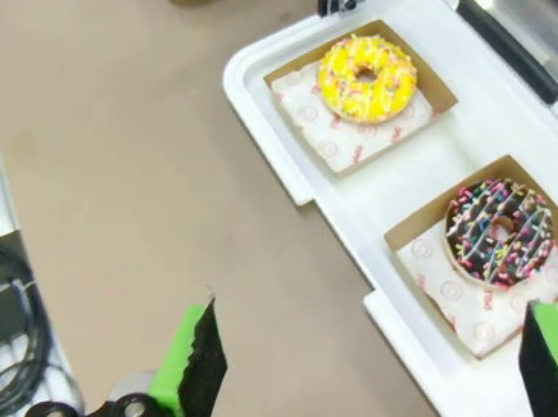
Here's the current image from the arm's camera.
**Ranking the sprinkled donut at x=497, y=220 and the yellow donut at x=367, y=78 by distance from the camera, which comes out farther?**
yellow donut

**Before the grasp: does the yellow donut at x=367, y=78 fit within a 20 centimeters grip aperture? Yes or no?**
yes

